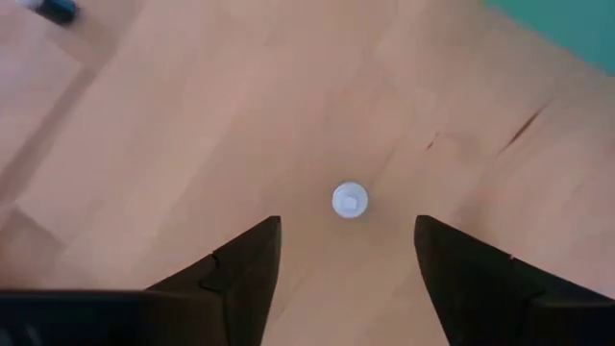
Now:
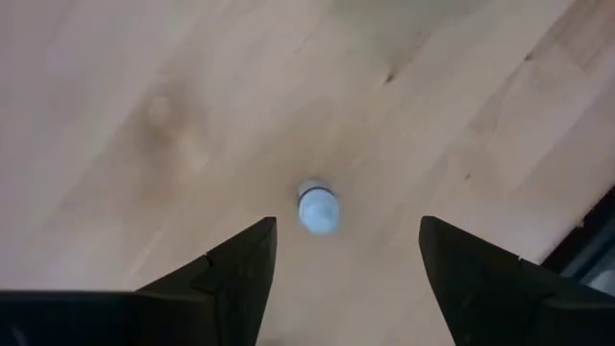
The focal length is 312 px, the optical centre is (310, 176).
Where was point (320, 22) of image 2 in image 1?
[590, 171]
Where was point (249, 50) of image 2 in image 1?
[526, 199]
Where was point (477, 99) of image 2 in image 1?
out of view
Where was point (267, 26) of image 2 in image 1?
[541, 178]
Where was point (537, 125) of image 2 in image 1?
out of view
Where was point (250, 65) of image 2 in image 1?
[528, 212]
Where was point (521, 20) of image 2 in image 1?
out of view
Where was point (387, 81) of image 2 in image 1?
out of view
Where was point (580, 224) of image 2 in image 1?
out of view
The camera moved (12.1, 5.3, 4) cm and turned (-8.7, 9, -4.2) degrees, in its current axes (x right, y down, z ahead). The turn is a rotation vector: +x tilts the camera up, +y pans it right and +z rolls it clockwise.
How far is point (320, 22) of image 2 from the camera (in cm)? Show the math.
In image 1: (590, 171)
Lens distortion: small
Without the rotation = (590, 171) rotated by (8.7, -9, 4.2) degrees = (515, 143)
Shift in x = 515 − 320 = 195 px
Pixels from centre = 515 − 310 = 205 px
Depth = (focal length × move right − pixels from centre × move ahead) ÷ shift = (312 × 12.1 − 205 × 4) ÷ 195 = (3775.2 − 820) ÷ 195 = 2955.2 ÷ 195 = 15.2 cm
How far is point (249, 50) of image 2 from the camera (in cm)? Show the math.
In image 1: (526, 199)
Lens distortion: small
Without the rotation = (526, 199) rotated by (8.7, -9, 4.2) degrees = (459, 164)
Shift in x = 459 − 249 = 210 px
Pixels from centre = 459 − 310 = 149 px
Depth = (focal length × move right − pixels from centre × move ahead) ÷ shift = (312 × 12.1 − 149 × 4) ÷ 210 = (3775.2 − 596) ÷ 210 = 3179.2 ÷ 210 = 15.1 cm
